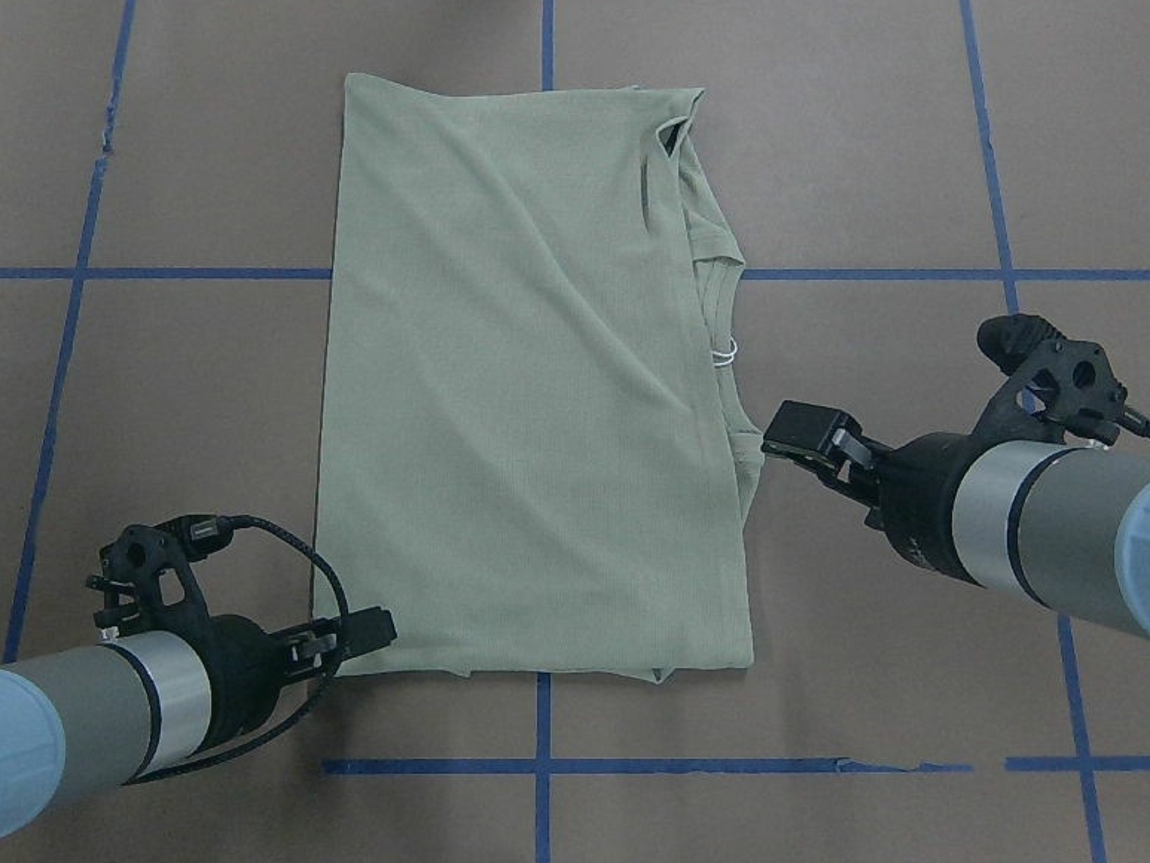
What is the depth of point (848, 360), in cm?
87.5
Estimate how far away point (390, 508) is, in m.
0.81
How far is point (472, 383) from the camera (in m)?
0.85
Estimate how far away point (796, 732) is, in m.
0.77
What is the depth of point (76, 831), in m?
0.74
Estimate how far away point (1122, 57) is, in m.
0.98
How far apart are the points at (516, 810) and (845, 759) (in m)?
0.24
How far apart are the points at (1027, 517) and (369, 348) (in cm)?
55.3
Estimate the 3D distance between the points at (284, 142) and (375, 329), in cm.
21.3
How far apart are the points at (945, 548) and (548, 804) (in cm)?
37.5
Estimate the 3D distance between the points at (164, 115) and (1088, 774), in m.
0.94
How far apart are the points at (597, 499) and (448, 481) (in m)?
0.12
